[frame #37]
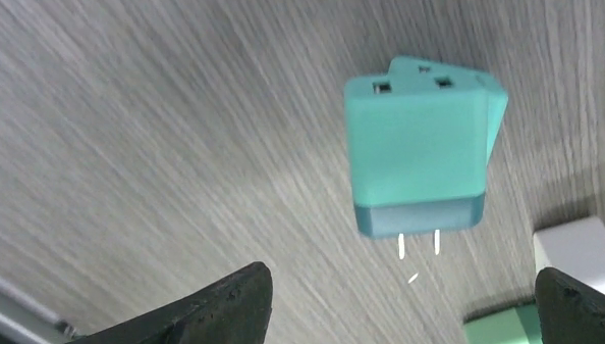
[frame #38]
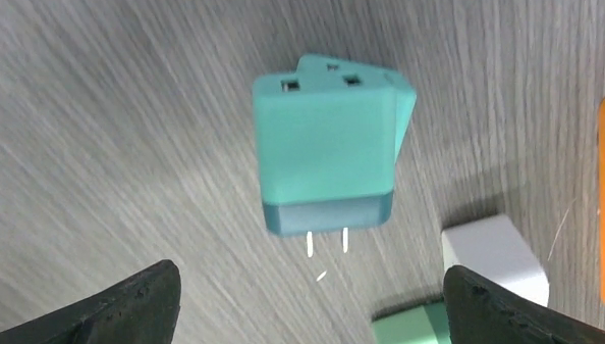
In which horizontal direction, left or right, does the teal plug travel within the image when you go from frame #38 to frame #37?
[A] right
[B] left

[A]

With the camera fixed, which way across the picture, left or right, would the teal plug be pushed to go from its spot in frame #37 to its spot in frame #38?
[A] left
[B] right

[A]

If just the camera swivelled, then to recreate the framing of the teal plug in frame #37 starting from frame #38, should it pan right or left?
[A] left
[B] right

[A]

